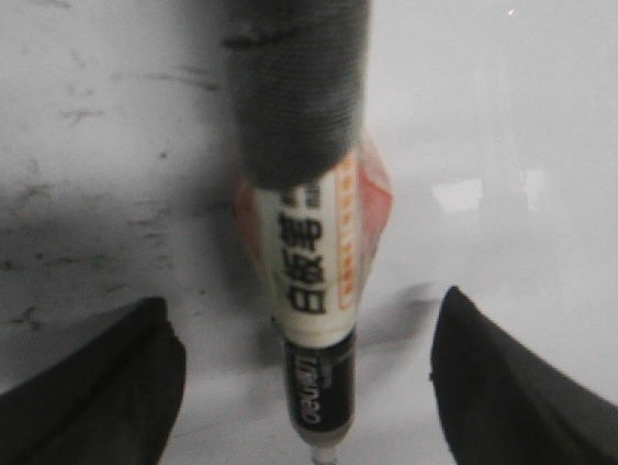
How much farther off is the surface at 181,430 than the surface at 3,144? The surface at 181,430 is farther by 2.4 in.
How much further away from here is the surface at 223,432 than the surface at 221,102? The surface at 223,432 is farther by 2.5 in.
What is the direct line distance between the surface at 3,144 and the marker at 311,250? 2.2 in or so.
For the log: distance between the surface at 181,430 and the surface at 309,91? Looks like 4.7 in.
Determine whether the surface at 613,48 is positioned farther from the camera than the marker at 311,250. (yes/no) yes
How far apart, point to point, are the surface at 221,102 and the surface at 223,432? Around 4.0 in, point to point.
